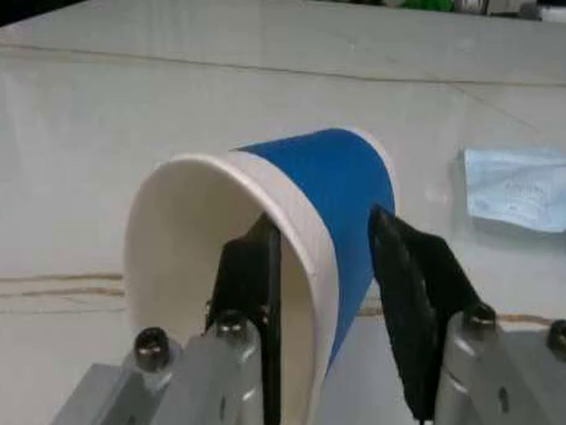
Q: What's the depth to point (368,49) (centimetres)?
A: The depth is 51.8 centimetres.
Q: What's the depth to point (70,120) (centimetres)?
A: The depth is 37.8 centimetres.
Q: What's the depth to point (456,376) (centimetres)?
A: The depth is 8.7 centimetres.
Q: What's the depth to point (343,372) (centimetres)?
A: The depth is 18.0 centimetres.
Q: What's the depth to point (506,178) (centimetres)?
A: The depth is 25.5 centimetres.
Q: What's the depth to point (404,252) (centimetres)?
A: The depth is 10.9 centimetres.
